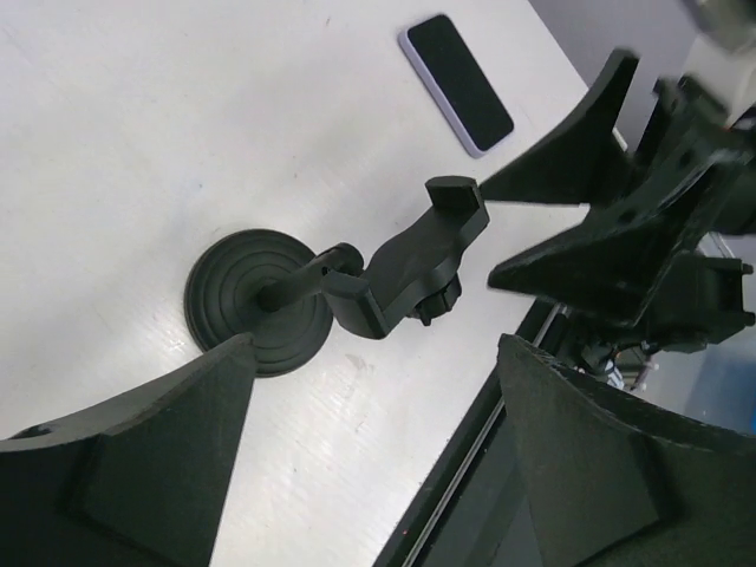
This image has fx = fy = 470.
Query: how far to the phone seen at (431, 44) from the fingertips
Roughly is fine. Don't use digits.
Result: seventeen inches
